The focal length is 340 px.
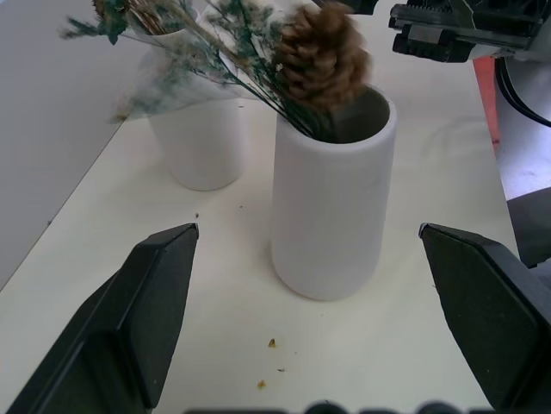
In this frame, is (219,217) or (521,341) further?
(219,217)

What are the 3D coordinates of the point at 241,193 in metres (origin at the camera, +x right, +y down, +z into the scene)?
(-0.031, -0.015, 0.310)

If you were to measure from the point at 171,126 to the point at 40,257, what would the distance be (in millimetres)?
163

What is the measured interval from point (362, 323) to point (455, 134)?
8.59 inches

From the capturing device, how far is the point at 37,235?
0.300 metres

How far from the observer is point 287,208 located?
0.614ft

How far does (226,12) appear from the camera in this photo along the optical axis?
0.445 ft

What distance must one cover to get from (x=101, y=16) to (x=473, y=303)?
0.236 m

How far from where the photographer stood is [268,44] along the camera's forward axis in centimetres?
13.4

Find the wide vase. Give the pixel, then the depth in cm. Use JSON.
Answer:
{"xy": [331, 207], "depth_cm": 17.3}

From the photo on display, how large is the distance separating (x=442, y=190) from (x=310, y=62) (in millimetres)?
218

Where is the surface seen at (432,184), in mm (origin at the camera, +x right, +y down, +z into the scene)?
(139, -23, 300)

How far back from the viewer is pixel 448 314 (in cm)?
8.7

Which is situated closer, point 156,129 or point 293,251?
point 293,251

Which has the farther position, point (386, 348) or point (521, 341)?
point (386, 348)

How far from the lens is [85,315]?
0.062m

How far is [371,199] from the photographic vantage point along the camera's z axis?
0.577ft

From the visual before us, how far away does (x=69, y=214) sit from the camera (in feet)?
1.023
